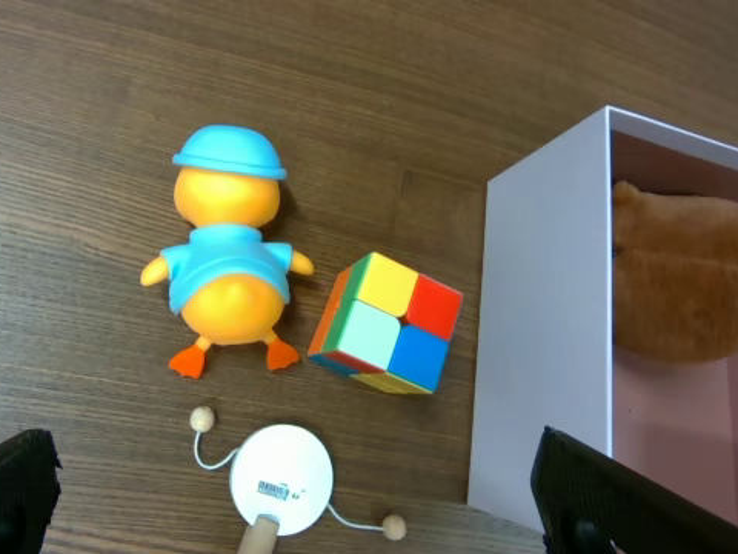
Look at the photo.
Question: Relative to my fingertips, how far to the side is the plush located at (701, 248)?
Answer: 20.8 centimetres right

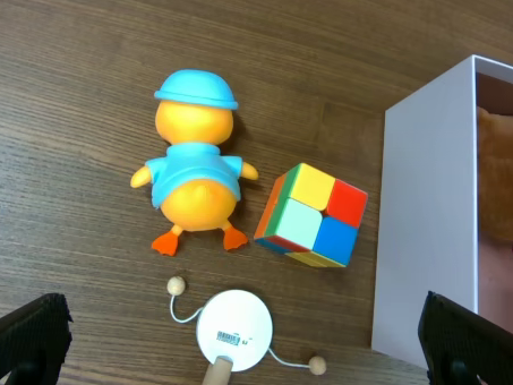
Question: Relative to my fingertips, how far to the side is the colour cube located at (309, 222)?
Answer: 3.9 centimetres right

